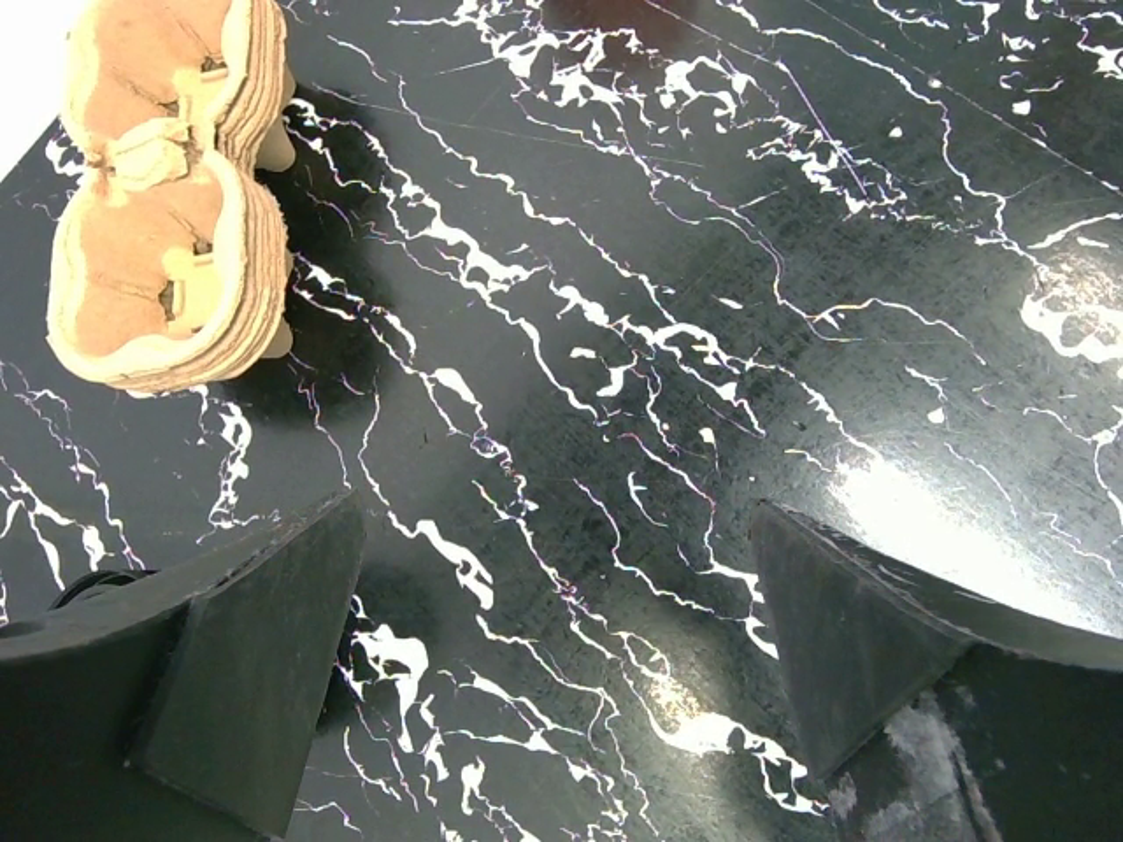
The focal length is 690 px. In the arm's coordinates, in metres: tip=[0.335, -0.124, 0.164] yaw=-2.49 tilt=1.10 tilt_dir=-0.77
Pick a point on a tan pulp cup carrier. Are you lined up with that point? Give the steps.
Tan pulp cup carrier: pixel (169, 262)
Going straight down, the gripper lands at: (653, 546)
Offset right in the image ~ -0.244 m
Offset up in the image ~ 0.142 m
Image right, in the arm's axes = (cos(yaw), sin(yaw)) = (cos(-2.49), sin(-2.49)) = (-0.795, -0.606)
Image up, in the arm's axes = (-sin(yaw), cos(yaw)) = (0.606, -0.795)
Move = offset right * image right + offset up * image up = -0.244 * (-0.795, -0.606) + 0.142 * (0.606, -0.795) = (0.280, 0.035) m
New position = tip + move = (0.335, -0.124) + (0.280, 0.035) = (0.615, -0.089) m
Length of the move = sqrt(0.280**2 + 0.035**2) = 0.282 m
Lined up (within 0.02 m)? 0.282 >= 0.02, so no
